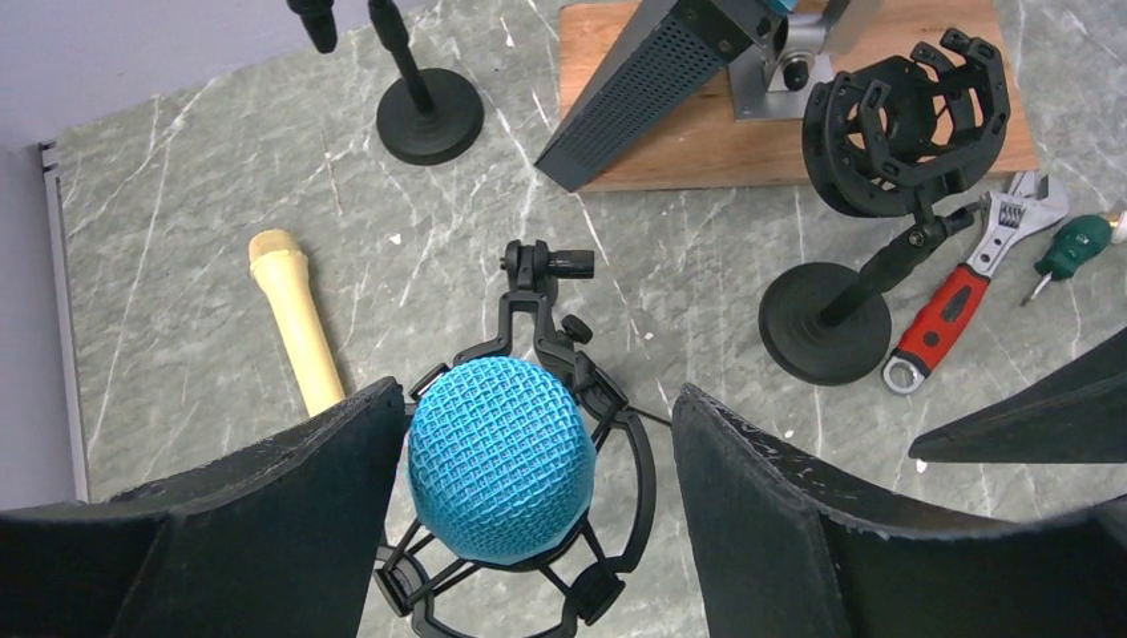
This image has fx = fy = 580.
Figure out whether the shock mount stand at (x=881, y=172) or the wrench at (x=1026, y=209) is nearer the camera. shock mount stand
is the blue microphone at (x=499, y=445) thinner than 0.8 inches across No.
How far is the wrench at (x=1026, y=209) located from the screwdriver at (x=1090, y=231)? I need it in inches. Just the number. 1.9
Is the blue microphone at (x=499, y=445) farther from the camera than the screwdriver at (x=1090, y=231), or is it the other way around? screwdriver
